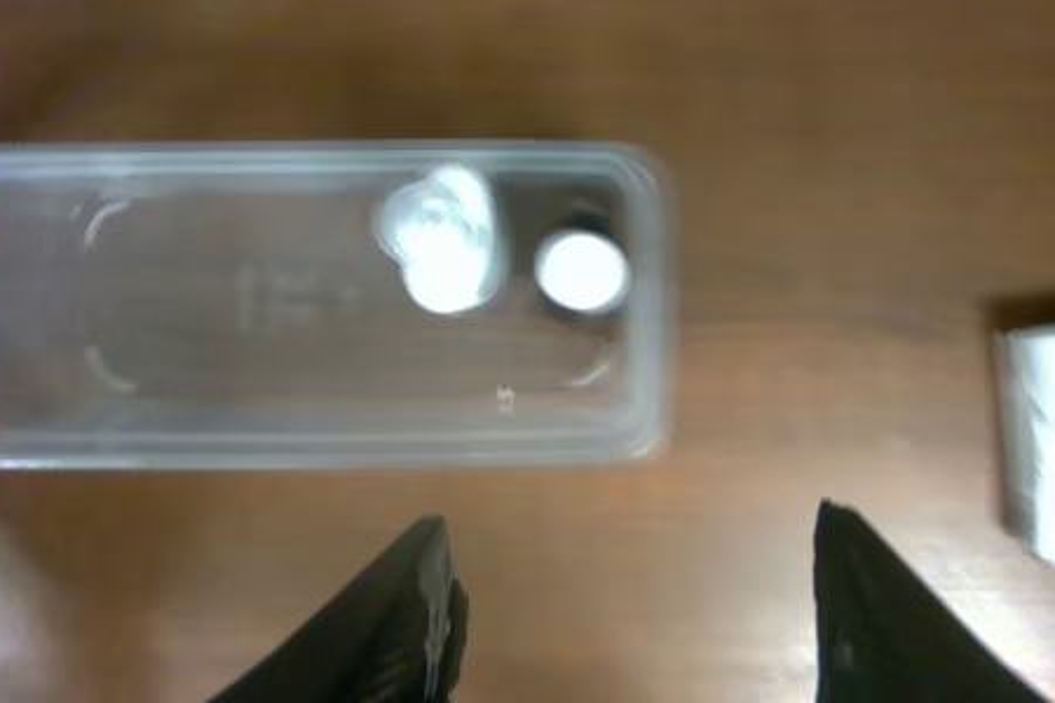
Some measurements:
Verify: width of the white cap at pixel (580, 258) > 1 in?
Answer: yep
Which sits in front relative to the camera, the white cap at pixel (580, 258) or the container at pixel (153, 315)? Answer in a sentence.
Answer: In this photo, of the white cap at pixel (580, 258) and the container at pixel (153, 315), the one closer to the camera is the white cap.
